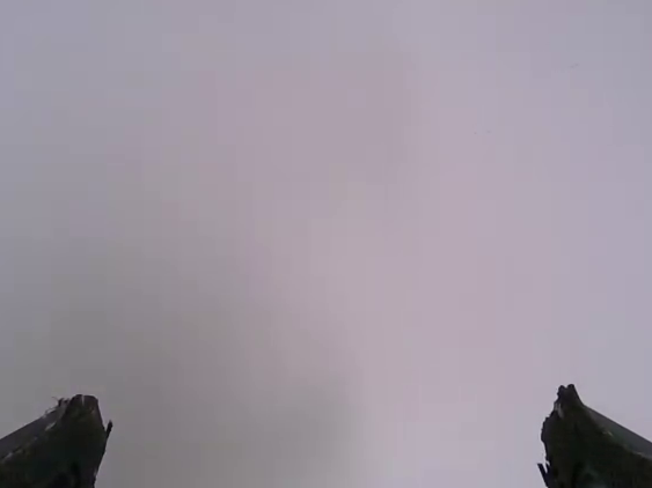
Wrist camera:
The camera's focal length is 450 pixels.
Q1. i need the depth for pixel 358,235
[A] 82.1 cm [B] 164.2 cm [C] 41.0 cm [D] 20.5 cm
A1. D

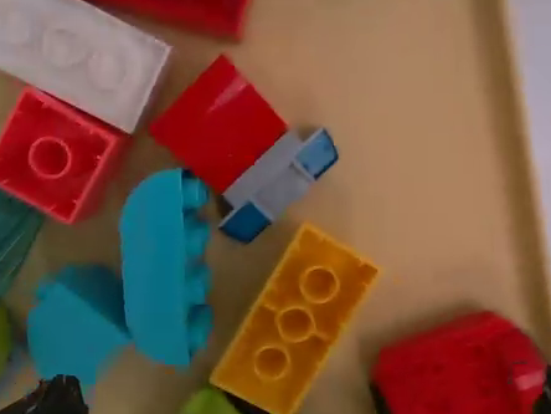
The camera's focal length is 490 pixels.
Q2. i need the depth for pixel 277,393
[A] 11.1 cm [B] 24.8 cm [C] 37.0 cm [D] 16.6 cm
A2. D

